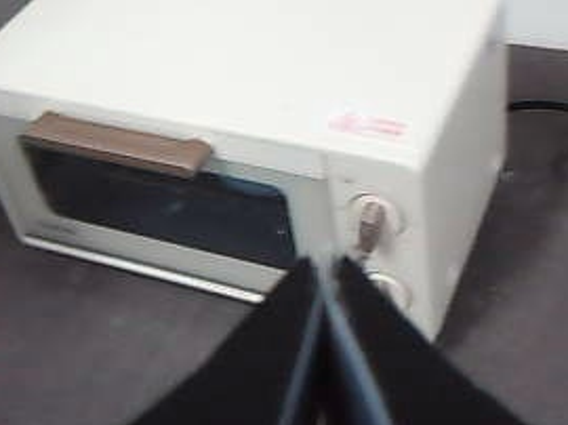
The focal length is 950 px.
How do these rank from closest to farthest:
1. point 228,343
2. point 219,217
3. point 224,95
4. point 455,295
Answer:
point 228,343 → point 224,95 → point 219,217 → point 455,295

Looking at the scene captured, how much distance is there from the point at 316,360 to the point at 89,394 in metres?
0.645

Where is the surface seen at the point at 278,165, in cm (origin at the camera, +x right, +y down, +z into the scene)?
(-0.3, -3.0, 61.1)

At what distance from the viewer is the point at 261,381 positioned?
0.311 ft

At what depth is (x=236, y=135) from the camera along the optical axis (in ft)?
1.988

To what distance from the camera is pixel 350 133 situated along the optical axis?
23.04 inches

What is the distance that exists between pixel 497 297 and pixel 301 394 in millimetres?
658

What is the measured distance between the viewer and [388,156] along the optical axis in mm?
566

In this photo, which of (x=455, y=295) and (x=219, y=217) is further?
(x=455, y=295)

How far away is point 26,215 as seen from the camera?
2.579ft

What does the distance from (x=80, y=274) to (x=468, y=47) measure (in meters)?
0.382

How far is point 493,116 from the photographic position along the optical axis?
72.3 centimetres

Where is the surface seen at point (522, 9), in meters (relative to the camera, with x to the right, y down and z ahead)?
(0.239, -0.203, 0.924)

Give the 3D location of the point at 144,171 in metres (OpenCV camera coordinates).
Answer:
(-0.099, -0.029, 0.679)

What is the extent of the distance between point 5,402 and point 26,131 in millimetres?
203

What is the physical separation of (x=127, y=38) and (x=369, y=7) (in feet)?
0.590

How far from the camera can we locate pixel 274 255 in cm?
68.8

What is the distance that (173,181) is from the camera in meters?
0.673

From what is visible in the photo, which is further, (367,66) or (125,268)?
(125,268)

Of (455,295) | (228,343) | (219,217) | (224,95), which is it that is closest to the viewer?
(228,343)

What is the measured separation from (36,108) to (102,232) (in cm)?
12.9

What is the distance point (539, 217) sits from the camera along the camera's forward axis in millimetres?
790
